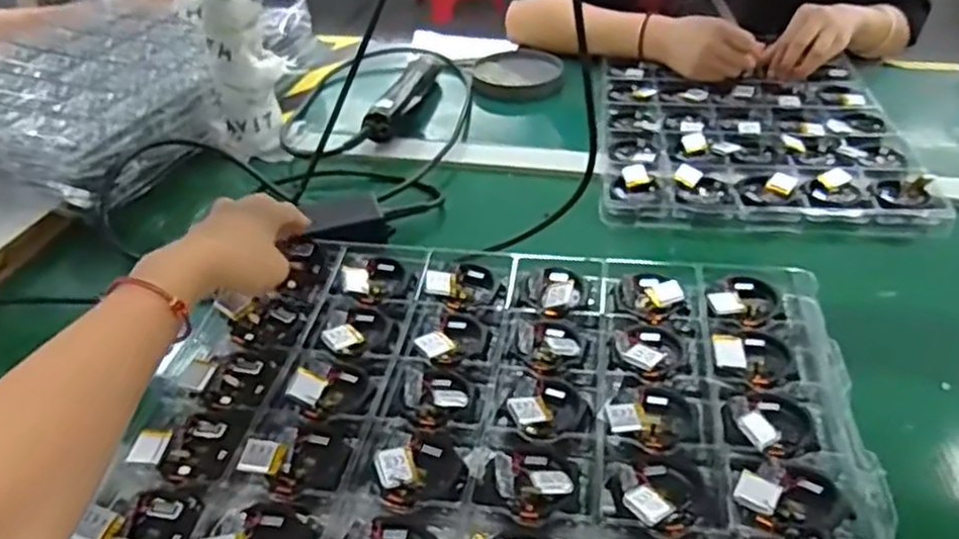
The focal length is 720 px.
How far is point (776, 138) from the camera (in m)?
0.77
